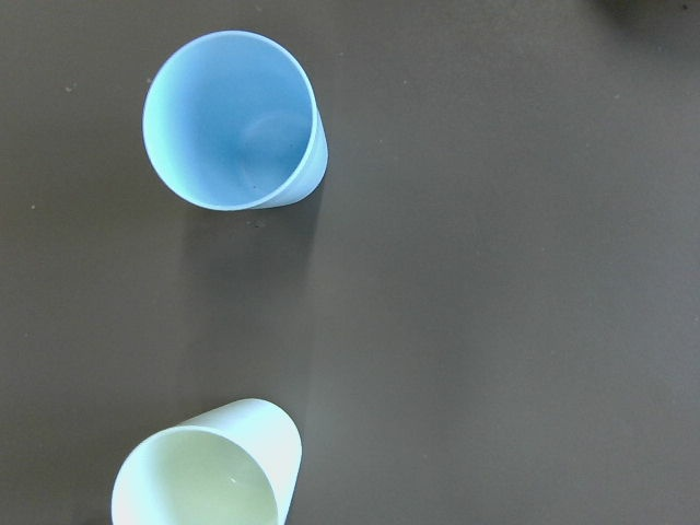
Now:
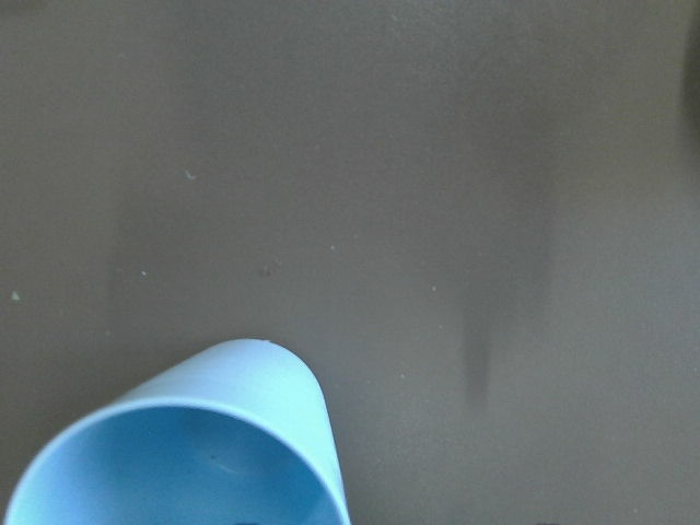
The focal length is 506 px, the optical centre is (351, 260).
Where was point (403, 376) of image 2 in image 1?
[379, 139]
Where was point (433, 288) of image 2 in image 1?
[403, 80]
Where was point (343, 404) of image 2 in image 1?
[339, 156]
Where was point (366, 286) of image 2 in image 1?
[359, 78]
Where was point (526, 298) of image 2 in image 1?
[465, 88]
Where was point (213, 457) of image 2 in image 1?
[253, 187]
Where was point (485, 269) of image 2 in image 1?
[437, 68]
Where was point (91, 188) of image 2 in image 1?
[198, 15]
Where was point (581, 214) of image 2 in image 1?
[503, 33]
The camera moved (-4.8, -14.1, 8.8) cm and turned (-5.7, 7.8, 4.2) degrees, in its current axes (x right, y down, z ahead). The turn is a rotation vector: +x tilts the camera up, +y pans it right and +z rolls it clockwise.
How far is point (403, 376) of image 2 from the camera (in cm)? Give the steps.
Same point in image 1: (379, 139)
Lens distortion: small
Corrected for the turn = (379, 139) rotated by (5.7, -7.8, -4.2) degrees = (299, 85)
Disparity in y = 85 - 376 = -291 px
Pixels from centre = 85 - 260 = -175 px
Depth = (focal length * move down - pixels from centre * move ahead) / disparity = (506 * (-14.1) - (-175) * 8.8) / (-291) = (-7134.6 - (-1540)) / (-291) = -5594.6 / (-291) = 19.2 cm
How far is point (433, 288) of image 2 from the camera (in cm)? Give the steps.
Same point in image 1: (403, 80)
Lens distortion: small
Corrected for the turn = (403, 80) rotated by (5.7, -7.8, -4.2) degrees = (319, 21)
Disparity in y = 21 - 288 = -267 px
Pixels from centre = 21 - 260 = -239 px
Depth = (focal length * move down - pixels from centre * move ahead) / disparity = (506 * (-14.1) - (-239) * 8.8) / (-267) = (-7134.6 - (-2103.2)) / (-267) = -5031.4 / (-267) = 18.8 cm
